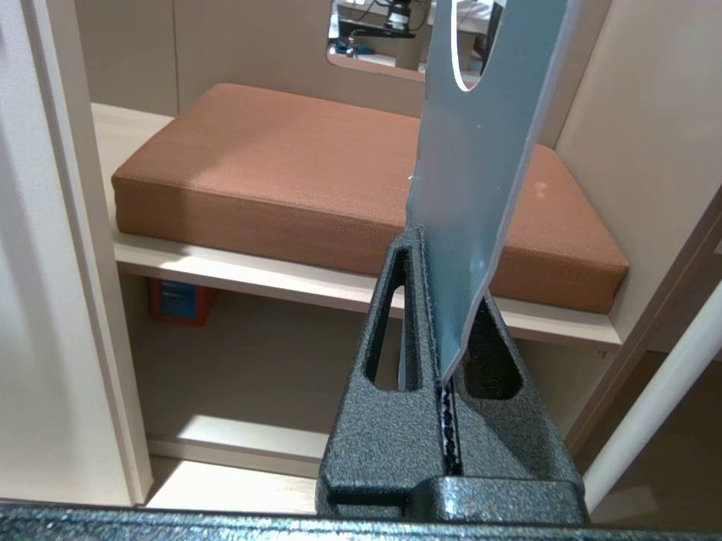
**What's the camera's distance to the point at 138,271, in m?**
0.602 m or so.

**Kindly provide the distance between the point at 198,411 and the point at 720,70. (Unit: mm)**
About 885 mm, straight-line.

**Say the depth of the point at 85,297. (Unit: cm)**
Its depth is about 51.2 cm.

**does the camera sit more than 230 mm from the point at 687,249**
yes

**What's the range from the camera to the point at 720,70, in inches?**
Its depth is about 19.9 in.

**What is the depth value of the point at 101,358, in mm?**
564 mm from the camera.

